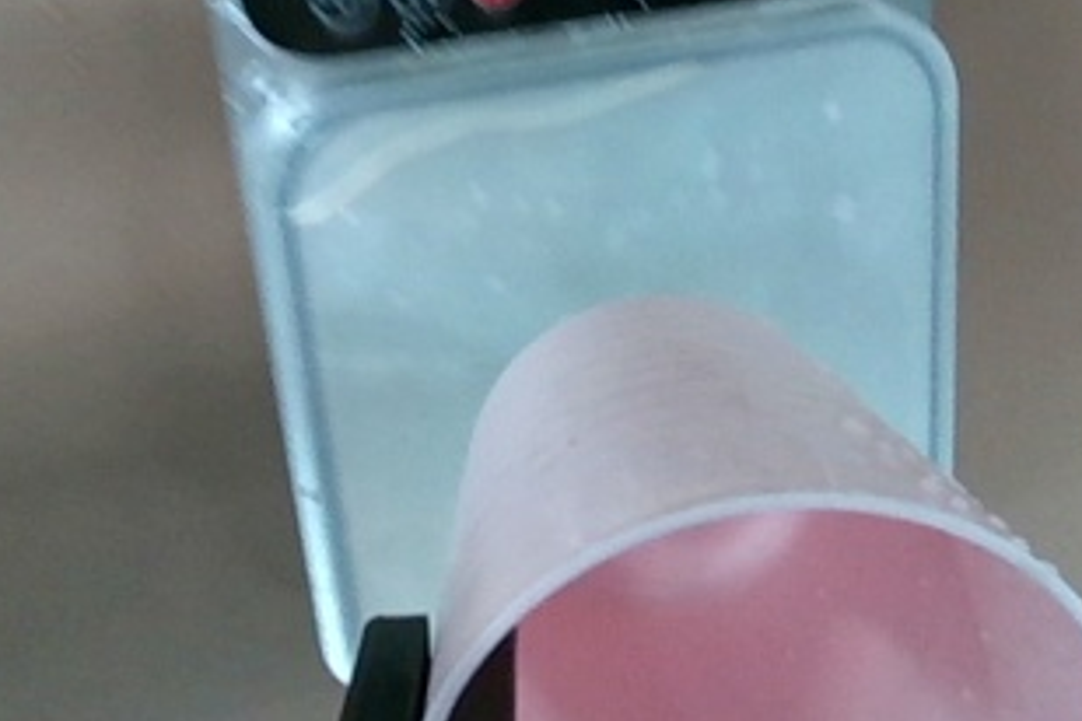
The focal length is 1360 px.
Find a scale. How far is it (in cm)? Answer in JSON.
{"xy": [576, 36], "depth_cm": 26.8}
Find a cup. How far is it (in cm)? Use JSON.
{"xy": [765, 610], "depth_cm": 21.2}
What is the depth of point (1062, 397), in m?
0.36
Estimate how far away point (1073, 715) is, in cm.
15.2
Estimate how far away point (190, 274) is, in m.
0.29
